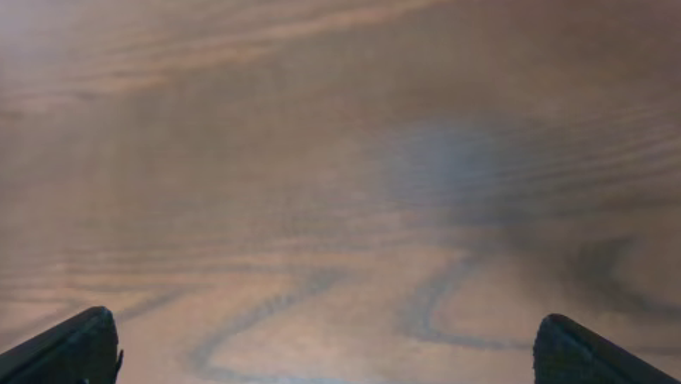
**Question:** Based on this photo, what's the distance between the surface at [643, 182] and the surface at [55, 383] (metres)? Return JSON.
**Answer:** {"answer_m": 0.276}

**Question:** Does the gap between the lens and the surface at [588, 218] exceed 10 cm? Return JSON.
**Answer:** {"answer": true}

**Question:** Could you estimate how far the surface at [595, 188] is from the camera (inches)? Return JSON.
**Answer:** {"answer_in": 10.1}

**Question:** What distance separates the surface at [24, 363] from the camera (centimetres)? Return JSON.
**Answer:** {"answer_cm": 6.7}

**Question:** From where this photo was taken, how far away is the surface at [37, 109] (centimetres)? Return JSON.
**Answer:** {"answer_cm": 41.2}

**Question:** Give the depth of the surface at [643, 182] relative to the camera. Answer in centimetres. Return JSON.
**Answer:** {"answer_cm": 25.0}

